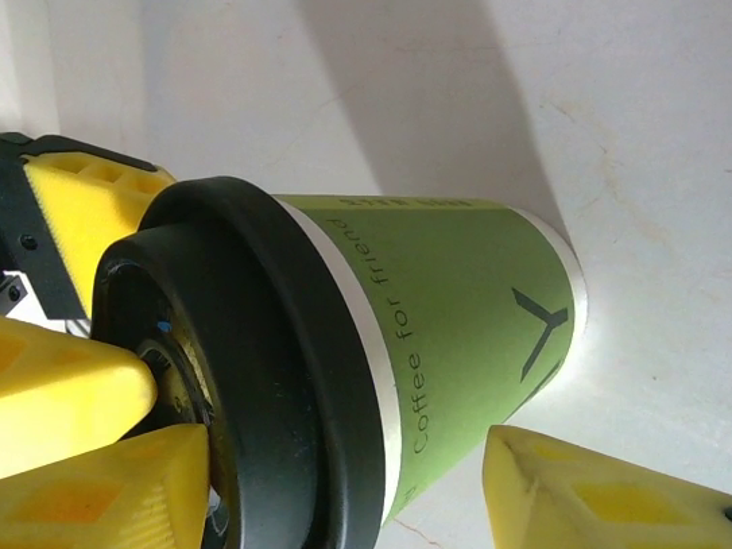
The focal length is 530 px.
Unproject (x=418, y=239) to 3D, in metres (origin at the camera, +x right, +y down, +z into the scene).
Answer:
(0.011, -0.007, 0.113)

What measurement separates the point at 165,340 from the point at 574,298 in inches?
4.34

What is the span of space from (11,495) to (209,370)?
0.029m

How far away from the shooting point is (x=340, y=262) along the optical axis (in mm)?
93

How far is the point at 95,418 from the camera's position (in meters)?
0.104

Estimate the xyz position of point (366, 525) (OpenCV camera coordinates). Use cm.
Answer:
(0.0, 4.2, 8.9)

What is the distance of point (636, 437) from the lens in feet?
0.517

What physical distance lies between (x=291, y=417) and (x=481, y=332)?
4.6 cm

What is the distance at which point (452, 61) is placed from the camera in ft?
0.591

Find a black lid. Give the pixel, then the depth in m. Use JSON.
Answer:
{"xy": [278, 383], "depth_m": 0.084}

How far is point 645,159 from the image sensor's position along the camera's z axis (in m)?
0.142

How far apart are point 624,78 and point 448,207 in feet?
0.193

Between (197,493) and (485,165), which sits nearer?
(197,493)

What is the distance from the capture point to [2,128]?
0.585 metres

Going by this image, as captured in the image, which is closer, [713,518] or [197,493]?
[713,518]

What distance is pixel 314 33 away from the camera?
9.00 inches

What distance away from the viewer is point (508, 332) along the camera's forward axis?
0.119 m

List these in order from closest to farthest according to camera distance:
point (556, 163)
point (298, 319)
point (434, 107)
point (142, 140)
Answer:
point (298, 319)
point (556, 163)
point (434, 107)
point (142, 140)
